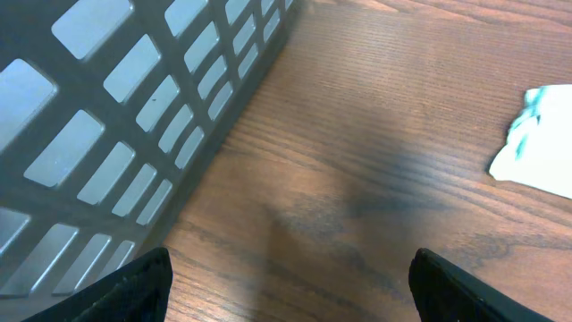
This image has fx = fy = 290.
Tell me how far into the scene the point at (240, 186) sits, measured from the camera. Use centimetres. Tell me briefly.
From where the picture was taken, the point at (240, 186) is about 21.4 cm away.
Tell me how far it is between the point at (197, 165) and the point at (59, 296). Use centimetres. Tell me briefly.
Going straight from the point at (197, 165) to the point at (59, 296) covers 10.4 cm.
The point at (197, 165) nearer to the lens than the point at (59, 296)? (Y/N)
N
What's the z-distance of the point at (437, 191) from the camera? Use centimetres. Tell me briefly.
The distance between the lens and the point at (437, 191) is 19.7 cm.
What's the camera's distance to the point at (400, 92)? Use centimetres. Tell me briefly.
The range from the camera to the point at (400, 92) is 23.4 cm.
